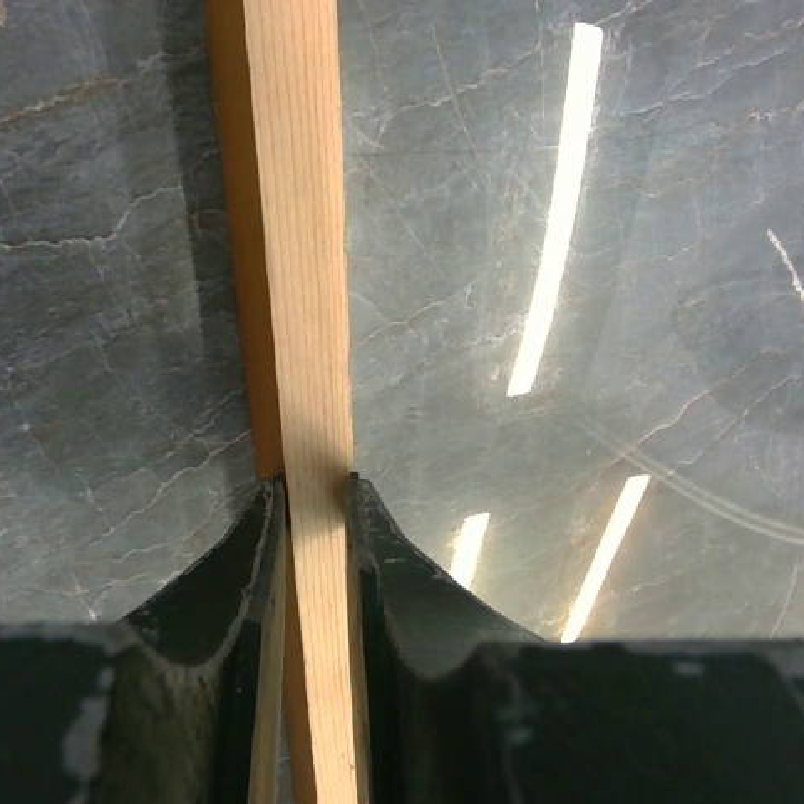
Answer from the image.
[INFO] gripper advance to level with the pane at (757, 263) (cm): 8.1
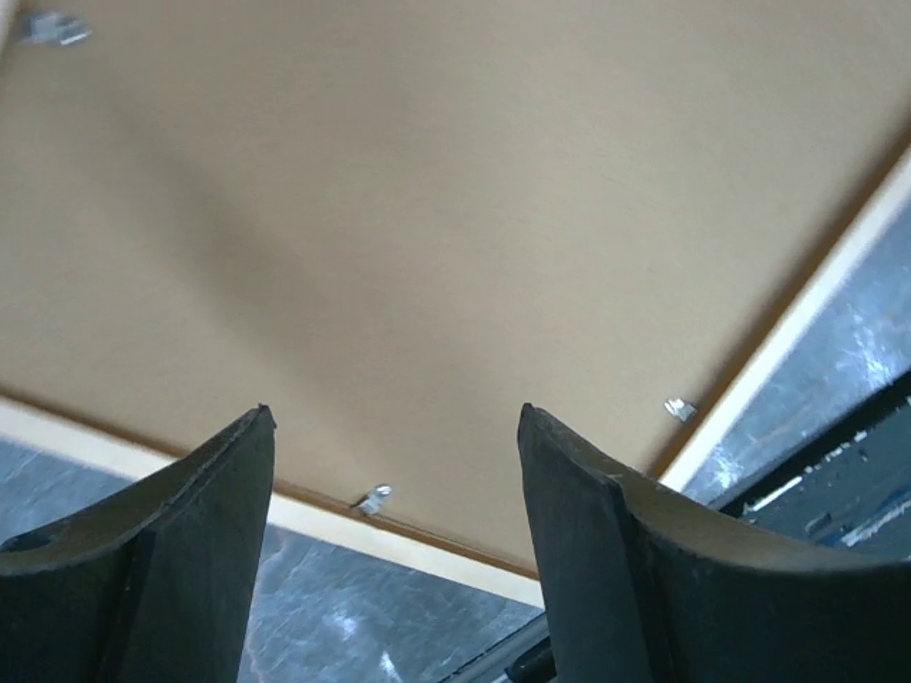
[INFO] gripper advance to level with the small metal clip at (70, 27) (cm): 12.2
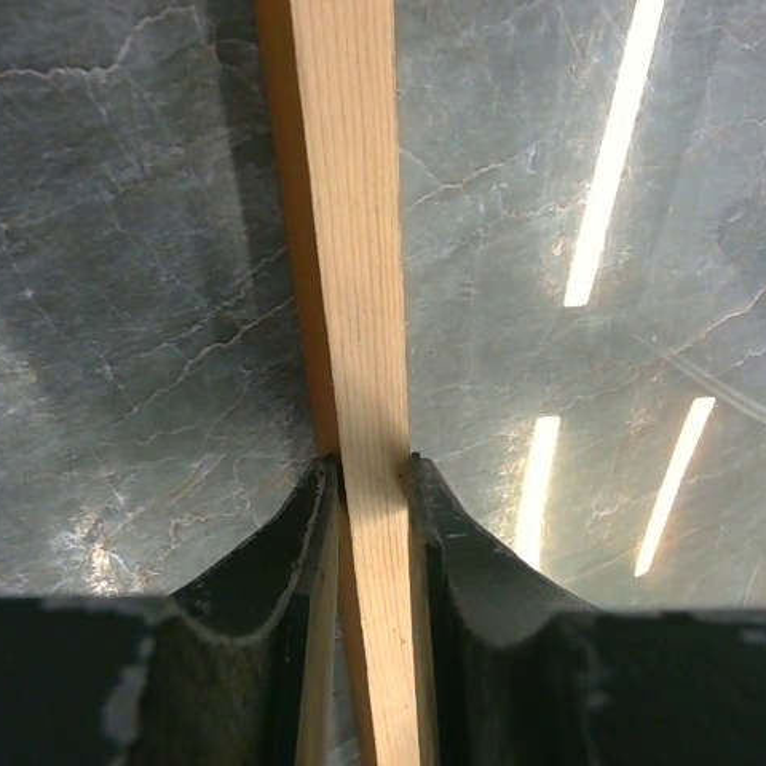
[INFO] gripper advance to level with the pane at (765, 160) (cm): 6.8
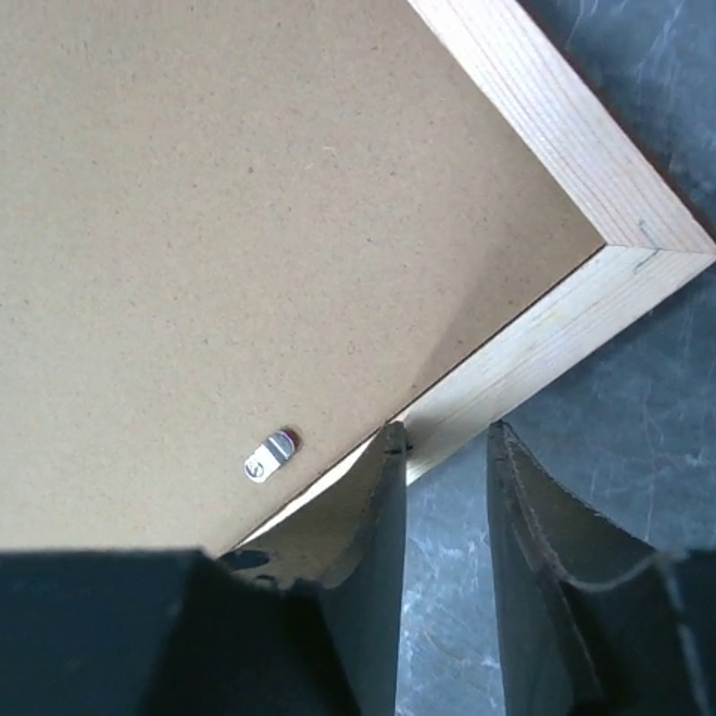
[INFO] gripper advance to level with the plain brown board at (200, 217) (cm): 5.5
